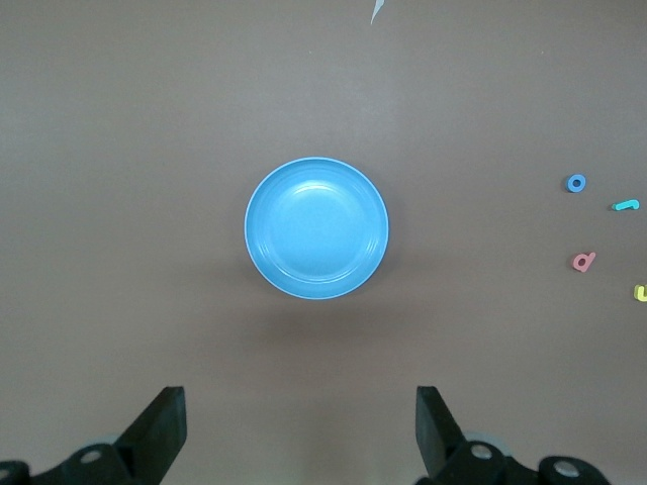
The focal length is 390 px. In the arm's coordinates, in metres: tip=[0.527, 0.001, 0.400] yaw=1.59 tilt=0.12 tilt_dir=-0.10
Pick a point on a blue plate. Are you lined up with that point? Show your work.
Blue plate: pixel (315, 228)
Spot straight below the gripper: (323, 231)
Error right in the image ≈ -0.011 m
Error up in the image ≈ 0.004 m
Image right, in the arm's axes = (cos(yaw), sin(yaw)) = (cos(1.59), sin(1.59)) = (-0.019, 1.000)
Image up, in the arm's axes = (-sin(yaw), cos(yaw)) = (-1.000, -0.019)
Move = error right * image right + error up * image up = -0.011 * (-0.019, 1.000) + 0.004 * (-1.000, -0.019) = (-0.004, -0.011) m
New position = tip + move = (0.527, 0.001) + (-0.004, -0.011) = (0.523, -0.010) m
Length of the move = sqrt((-0.004)^2 + (-0.011)^2) = 0.012 m
Lined up (within 0.02 m)? 0.012 < 0.02, so yes
